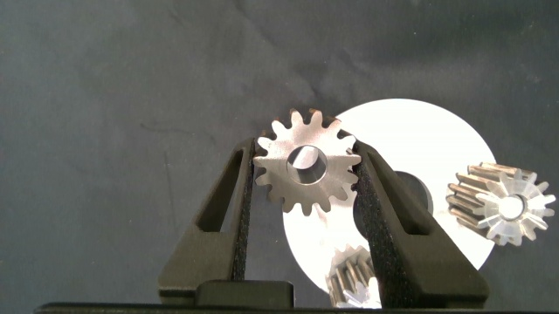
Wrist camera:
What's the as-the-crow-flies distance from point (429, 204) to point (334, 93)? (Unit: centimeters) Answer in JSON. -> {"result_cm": 9.5}
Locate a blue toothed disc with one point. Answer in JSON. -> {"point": null}
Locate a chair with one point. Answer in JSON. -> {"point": null}
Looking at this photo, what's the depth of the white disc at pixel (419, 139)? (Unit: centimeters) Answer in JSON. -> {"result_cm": 17.5}
